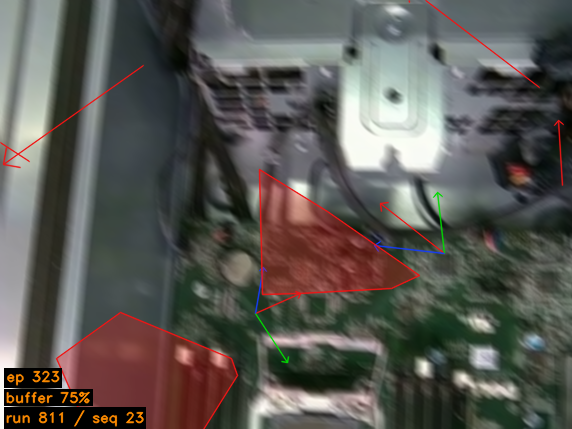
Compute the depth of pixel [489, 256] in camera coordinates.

30.5cm.

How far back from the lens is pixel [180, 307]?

29.6cm.

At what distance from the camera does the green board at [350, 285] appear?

30.1cm.

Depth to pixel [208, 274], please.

29.9cm.

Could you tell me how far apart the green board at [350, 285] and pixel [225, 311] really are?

7.6cm.

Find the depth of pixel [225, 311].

29.6cm.

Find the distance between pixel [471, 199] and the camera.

31.2cm.

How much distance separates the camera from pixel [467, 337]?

29.7cm.

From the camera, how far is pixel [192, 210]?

30.6cm.

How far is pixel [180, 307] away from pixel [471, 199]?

18.7cm.

